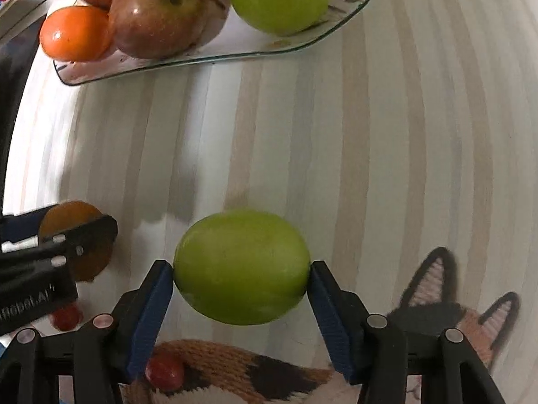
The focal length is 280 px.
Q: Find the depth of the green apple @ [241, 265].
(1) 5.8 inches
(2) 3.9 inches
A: 2
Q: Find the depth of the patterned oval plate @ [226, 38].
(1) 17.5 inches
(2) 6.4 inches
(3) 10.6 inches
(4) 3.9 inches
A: 2
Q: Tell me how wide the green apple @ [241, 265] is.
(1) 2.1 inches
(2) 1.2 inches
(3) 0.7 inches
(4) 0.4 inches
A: 1
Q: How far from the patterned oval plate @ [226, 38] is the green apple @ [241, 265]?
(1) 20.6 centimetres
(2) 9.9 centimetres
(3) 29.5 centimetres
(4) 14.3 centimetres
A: 4
